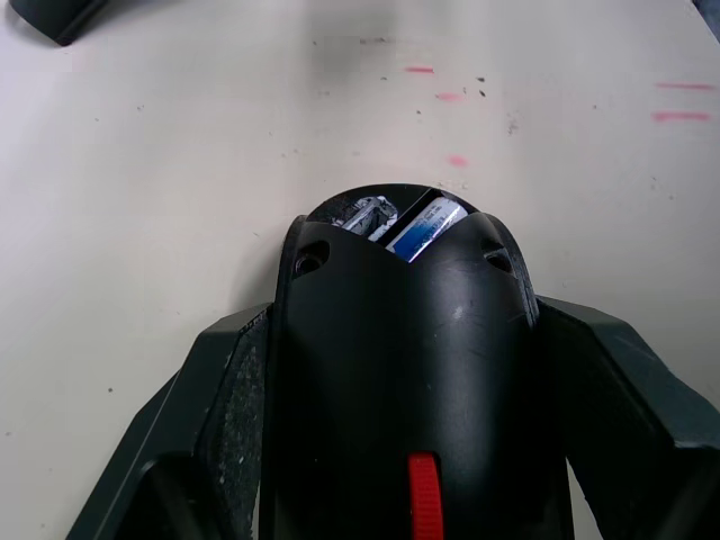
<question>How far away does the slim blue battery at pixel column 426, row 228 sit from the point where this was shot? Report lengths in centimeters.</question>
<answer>10.2 cm.</answer>
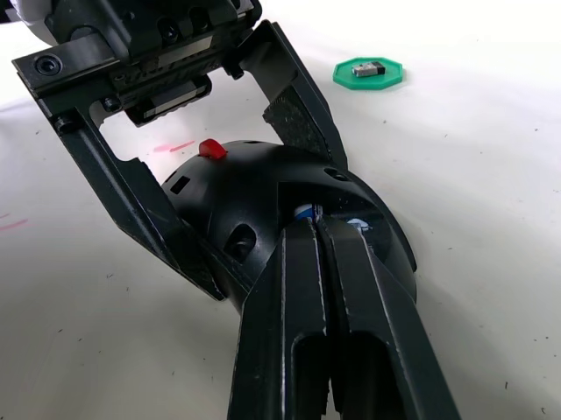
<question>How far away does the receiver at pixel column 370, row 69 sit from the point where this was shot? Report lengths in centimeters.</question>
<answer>22.9 cm.</answer>
